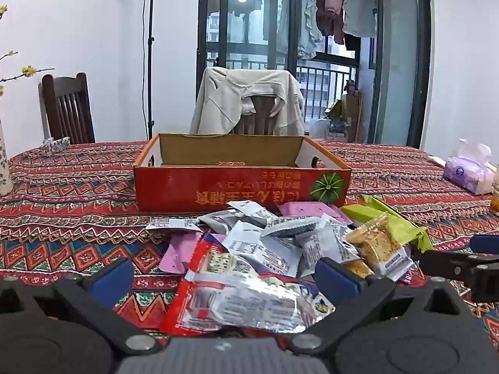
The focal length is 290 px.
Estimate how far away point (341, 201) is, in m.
0.436
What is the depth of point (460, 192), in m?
0.536
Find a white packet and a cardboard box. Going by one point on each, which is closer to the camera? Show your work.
White packet: at (156, 222), depth ~ 32.6 cm
Cardboard box: at (181, 174), depth ~ 39.1 cm
Depths: 32.6 < 39.1
Closer to the camera: white packet
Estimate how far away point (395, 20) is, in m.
2.038
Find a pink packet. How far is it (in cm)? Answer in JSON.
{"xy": [179, 253], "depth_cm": 29.9}
